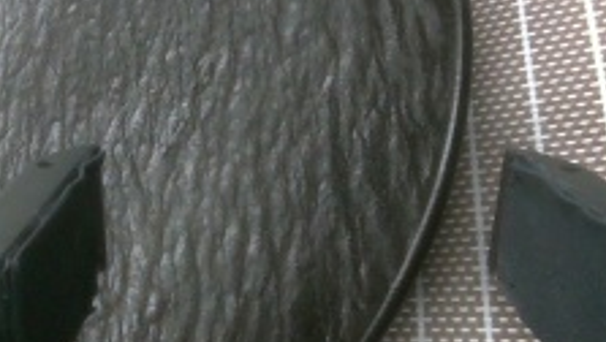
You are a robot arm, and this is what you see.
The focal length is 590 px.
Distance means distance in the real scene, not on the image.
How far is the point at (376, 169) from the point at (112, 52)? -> approximately 0.094 meters
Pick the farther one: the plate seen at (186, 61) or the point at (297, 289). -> the plate seen at (186, 61)
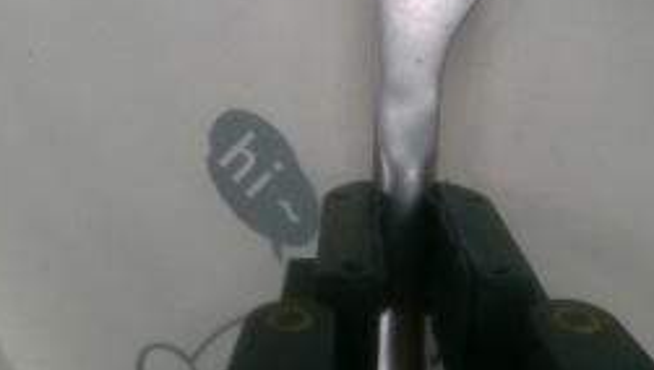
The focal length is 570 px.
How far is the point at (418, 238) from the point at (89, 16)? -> approximately 0.090 meters
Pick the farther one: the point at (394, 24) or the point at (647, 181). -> the point at (647, 181)
